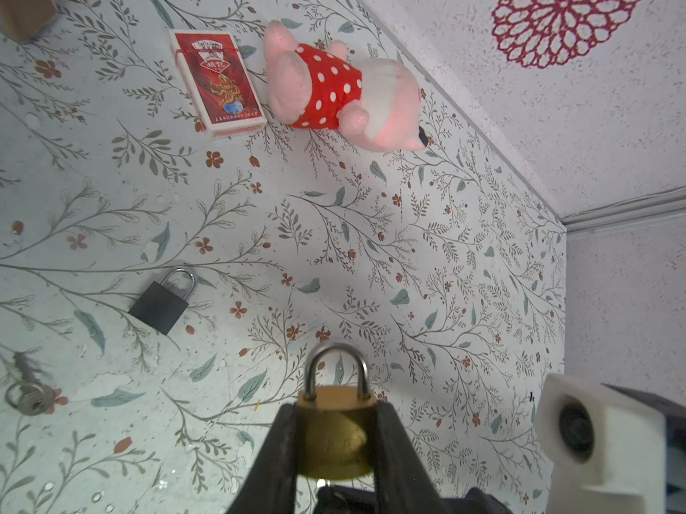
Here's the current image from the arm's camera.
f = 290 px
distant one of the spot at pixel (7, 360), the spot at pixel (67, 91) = The spot at pixel (67, 91)
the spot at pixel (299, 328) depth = 29.5 cm
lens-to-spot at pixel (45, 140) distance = 20.7 cm
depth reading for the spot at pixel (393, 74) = 30.8 cm
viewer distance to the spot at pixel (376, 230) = 37.1 cm
